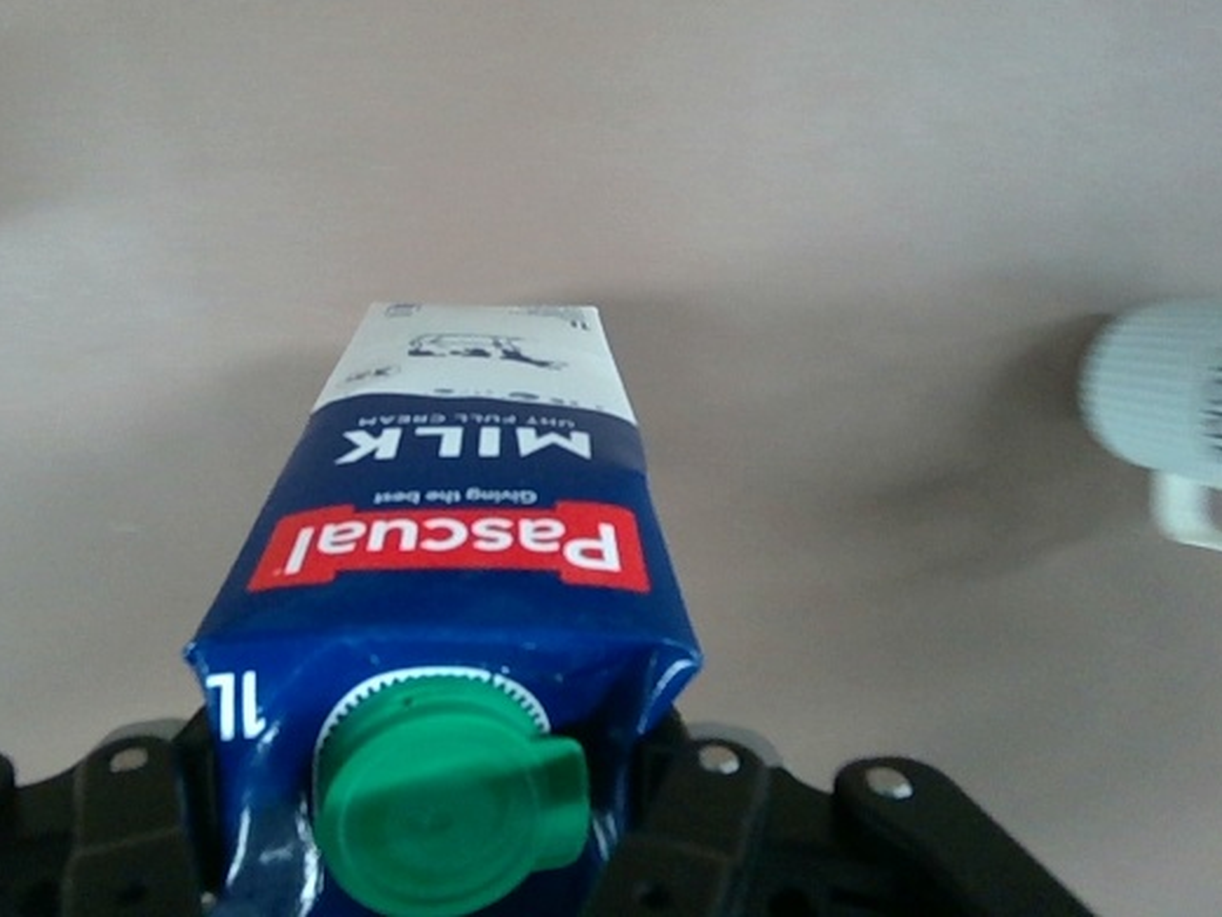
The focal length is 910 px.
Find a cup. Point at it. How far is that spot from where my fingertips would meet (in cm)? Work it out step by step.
Where the fingertips would meet: pixel (452, 707), depth ≈ 16.4 cm
Cup: pixel (1169, 390), depth ≈ 35.4 cm
Ahead = object depth - fingertip depth = 35.4 - 16.4 = 19.0 cm
Right of the fingertips ≈ 27.0 cm
Down from the fingertips ≈ -5.2 cm
Total distance = sqrt(ahead^2 + right^2 + down^2) = sqrt(19.0^2 + 27.0^2 + (-5.2)^2) = 33.4 cm
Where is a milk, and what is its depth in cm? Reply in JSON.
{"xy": [456, 542], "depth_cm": 13.2}
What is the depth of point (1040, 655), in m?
0.45
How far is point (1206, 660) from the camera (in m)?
0.45
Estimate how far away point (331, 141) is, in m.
0.40
